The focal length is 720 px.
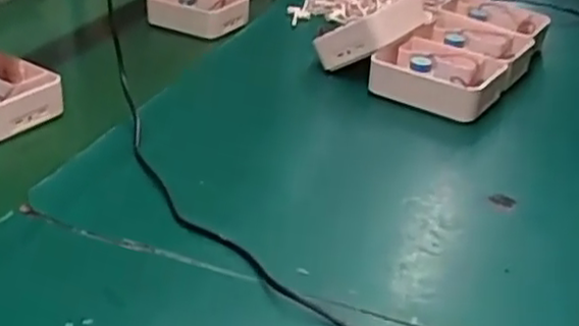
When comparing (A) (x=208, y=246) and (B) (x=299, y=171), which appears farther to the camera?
(B) (x=299, y=171)

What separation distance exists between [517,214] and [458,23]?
1.166 feet

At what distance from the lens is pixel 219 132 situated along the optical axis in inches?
30.73

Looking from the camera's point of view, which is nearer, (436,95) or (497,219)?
(497,219)

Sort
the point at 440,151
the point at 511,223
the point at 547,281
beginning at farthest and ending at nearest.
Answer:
the point at 440,151 → the point at 511,223 → the point at 547,281

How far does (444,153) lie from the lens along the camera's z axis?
0.717 m

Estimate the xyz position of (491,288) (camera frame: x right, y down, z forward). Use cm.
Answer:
(14.6, 9.1, 54.0)

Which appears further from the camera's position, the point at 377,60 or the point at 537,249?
the point at 377,60

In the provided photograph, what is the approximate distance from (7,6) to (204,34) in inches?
13.77

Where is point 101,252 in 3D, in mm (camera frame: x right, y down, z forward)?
(-143, 68, 543)

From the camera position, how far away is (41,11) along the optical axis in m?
1.178

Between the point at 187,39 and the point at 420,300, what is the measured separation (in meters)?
0.600

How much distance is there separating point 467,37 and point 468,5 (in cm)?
8.2

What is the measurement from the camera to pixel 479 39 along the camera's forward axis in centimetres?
87.0

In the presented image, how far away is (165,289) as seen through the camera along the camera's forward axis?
51.1 centimetres

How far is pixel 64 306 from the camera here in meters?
0.488

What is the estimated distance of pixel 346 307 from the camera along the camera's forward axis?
0.502m

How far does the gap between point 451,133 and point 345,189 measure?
0.413 ft

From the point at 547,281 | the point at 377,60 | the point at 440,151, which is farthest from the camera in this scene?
the point at 377,60

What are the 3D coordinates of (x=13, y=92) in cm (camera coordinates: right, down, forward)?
(-28.3, -7.2, 71.7)

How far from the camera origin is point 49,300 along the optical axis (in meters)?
0.499

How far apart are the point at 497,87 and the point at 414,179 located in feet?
0.563

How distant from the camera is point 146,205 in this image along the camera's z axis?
1.912 ft
